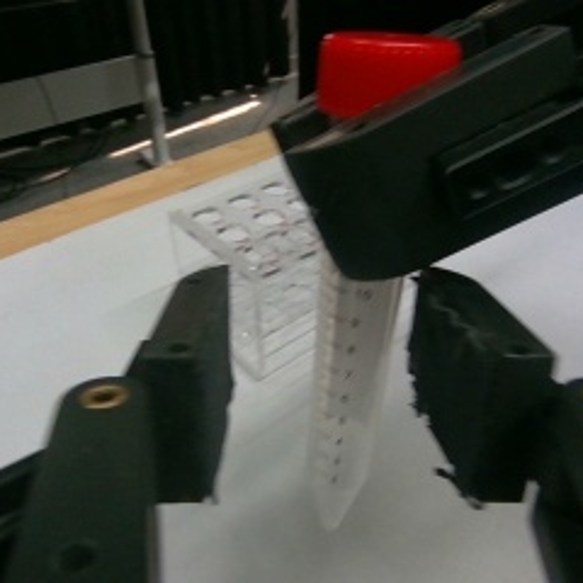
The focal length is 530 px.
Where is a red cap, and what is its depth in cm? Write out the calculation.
Position in the image: (375, 64)
Edge pixels: (319, 75), (438, 75)
Size in pixels = 438 - 319 = 119 px
Real size ~ 1.8 cm
Distance from the camera = focal length * real size / size in pixels = 530 * 1.8 / 119 = 8.0 cm
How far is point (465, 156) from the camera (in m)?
0.07
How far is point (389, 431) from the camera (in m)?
0.26
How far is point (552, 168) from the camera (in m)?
0.07
